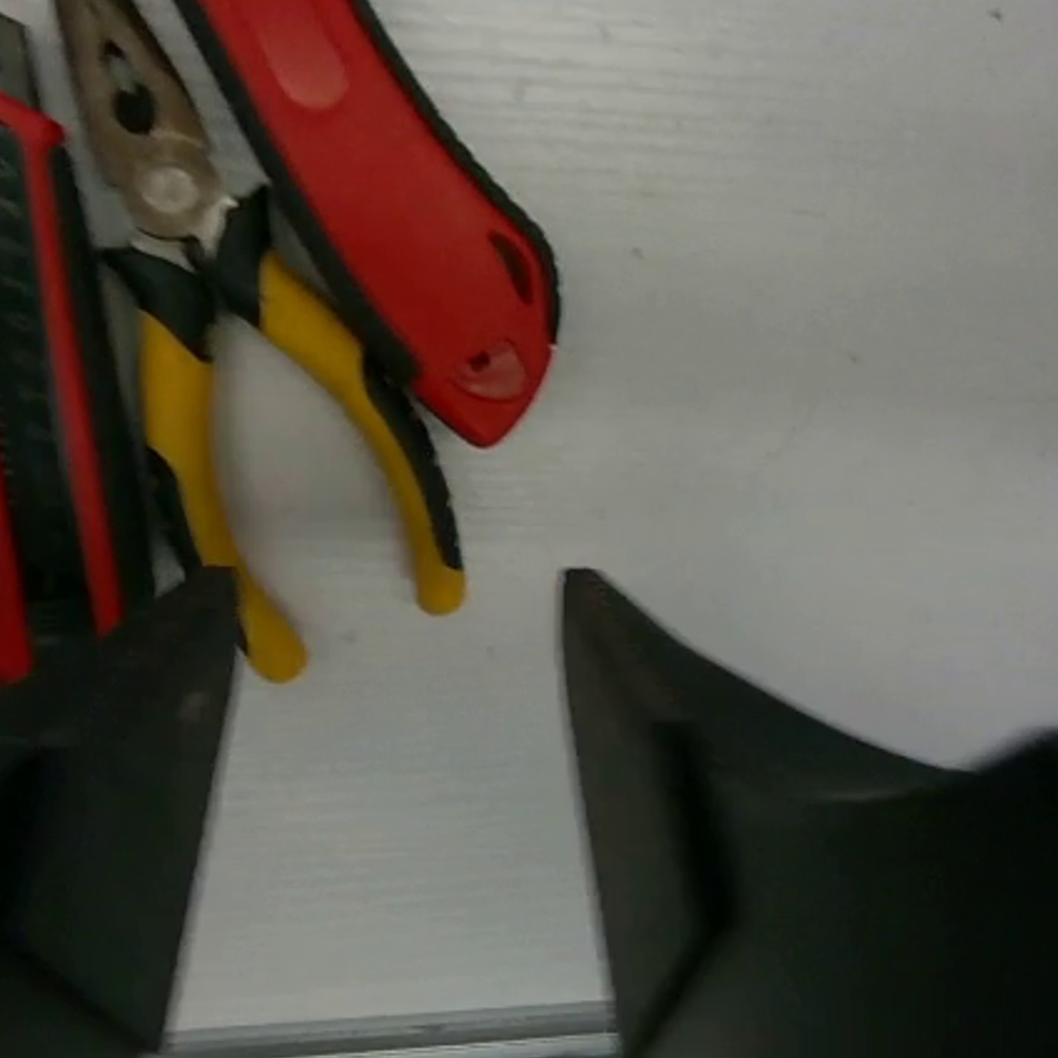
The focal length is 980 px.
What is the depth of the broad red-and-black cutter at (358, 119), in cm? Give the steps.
Actual span ≈ 3.2 cm
Edges: (268, 176), (418, 82)
Span in the image = sqrt((418 - 268)^2 + (176 - 82)^2) = 177 px
Depth = focal length * actual span / span in the image = 980 * 3.2 / 177 = 17.7 cm
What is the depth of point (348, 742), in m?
0.229
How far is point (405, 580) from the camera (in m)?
0.220
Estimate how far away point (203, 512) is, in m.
0.197
